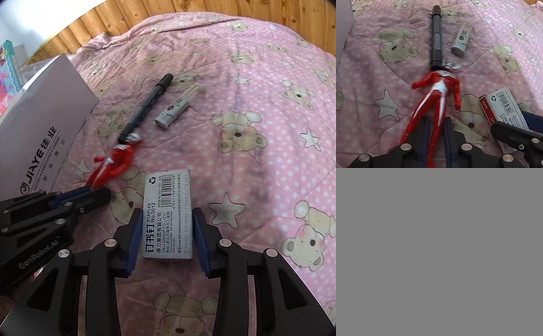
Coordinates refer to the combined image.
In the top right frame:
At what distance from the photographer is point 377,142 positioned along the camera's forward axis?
10.3 centimetres

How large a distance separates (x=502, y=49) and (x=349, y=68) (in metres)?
0.228

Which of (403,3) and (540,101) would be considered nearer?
(540,101)

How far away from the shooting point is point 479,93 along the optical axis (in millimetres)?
154

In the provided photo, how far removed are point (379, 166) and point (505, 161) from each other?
0.074m

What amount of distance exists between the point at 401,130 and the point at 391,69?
67 millimetres

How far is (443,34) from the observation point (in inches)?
7.44

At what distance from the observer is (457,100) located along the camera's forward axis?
133 mm

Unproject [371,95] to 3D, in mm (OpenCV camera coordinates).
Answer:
(-67, 12, 121)

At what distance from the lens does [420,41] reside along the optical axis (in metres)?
0.171

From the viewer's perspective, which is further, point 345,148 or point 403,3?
point 403,3

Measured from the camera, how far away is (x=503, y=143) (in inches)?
4.82

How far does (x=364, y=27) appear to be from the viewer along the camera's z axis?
0.540 feet

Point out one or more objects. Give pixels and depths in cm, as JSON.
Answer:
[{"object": "black marker", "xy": [436, 34], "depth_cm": 17.2}, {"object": "small grey-white tube", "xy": [461, 38], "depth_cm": 18.3}]

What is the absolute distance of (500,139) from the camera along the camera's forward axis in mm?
114

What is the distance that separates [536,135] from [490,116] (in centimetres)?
5.3

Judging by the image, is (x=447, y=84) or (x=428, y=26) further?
(x=428, y=26)

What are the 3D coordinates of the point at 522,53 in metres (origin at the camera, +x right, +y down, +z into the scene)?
(0.160, -0.058, 0.222)
